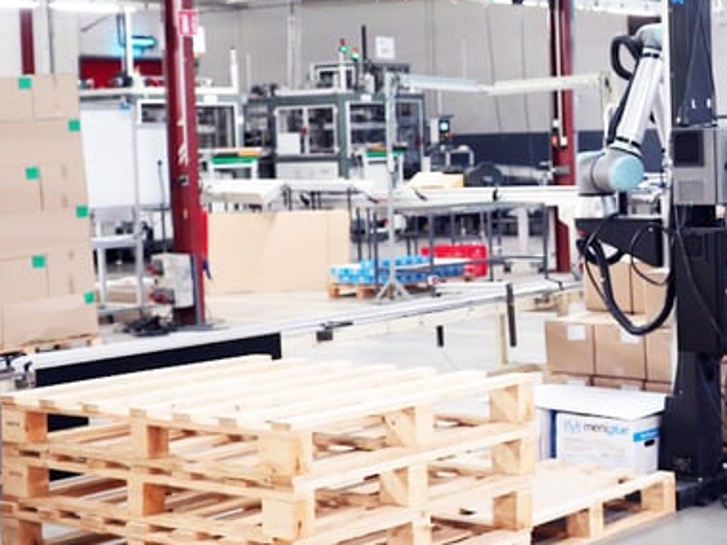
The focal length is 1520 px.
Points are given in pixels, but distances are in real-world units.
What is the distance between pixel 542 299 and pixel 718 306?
252 centimetres

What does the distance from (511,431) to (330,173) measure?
628 inches

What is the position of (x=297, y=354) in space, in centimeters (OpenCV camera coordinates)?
(-34, 43, 796)

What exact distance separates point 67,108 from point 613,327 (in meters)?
2.83

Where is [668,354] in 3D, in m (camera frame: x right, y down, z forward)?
(1.41, 0.38, 7.00)

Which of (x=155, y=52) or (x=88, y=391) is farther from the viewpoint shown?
(x=155, y=52)

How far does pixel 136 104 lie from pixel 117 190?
2.08 ft

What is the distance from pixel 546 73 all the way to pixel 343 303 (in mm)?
14624

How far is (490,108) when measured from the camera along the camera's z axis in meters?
26.4

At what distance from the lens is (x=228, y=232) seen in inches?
487

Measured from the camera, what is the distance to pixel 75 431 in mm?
5171

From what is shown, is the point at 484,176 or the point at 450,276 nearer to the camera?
the point at 450,276

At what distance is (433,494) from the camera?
4856 millimetres

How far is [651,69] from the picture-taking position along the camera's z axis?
6688 millimetres

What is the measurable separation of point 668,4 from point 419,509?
9.72 ft

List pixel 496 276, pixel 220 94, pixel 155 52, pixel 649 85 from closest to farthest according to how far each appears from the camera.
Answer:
pixel 649 85, pixel 496 276, pixel 220 94, pixel 155 52

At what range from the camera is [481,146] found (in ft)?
86.8

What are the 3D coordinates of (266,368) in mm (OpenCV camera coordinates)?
(-355, 353, 5662)

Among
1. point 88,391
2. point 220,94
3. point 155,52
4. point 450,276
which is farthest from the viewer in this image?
point 155,52

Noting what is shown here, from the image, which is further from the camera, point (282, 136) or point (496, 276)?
point (282, 136)

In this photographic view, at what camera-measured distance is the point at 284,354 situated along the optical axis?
728 cm

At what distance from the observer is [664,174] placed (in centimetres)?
675

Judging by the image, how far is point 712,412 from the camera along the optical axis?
21.9 ft
